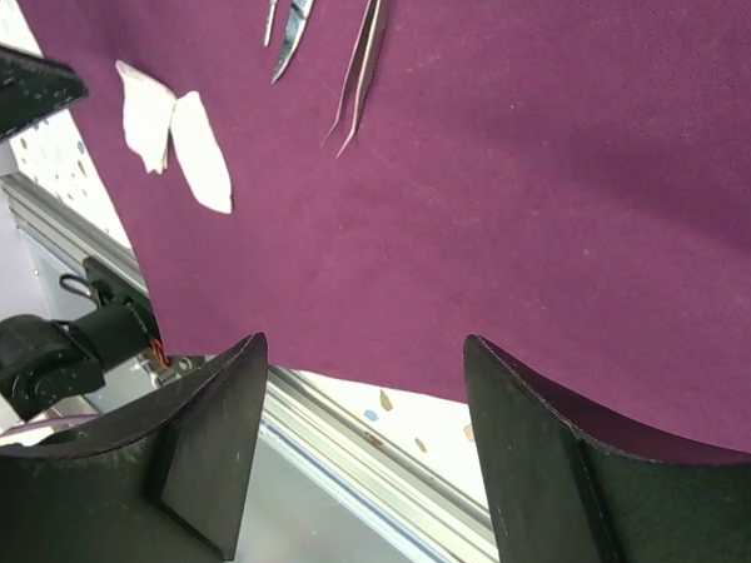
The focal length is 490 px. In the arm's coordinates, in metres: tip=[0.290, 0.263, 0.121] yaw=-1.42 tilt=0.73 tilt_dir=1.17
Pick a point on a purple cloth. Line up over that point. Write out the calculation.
Purple cloth: at (543, 190)
Spot straight below the gripper: (510, 232)
Error right in the image ≈ 0.012 m
Error up in the image ≈ 0.023 m
Image right, in the arm's axes = (cos(yaw), sin(yaw)) = (cos(-1.42), sin(-1.42)) = (0.150, -0.989)
Image up, in the arm's axes = (-sin(yaw), cos(yaw)) = (0.989, 0.150)
Move = error right · image right + error up · image up = 0.012 · (0.150, -0.989) + 0.023 · (0.989, 0.150) = (0.025, -0.008) m
Target = tip + move = (0.290, 0.263) + (0.025, -0.008) = (0.315, 0.255) m
Distance to move = √(0.025² + (-0.008)²) = 0.026 m
Lined up already (within 0.02 m)? 0.026 ≥ 0.02, so no
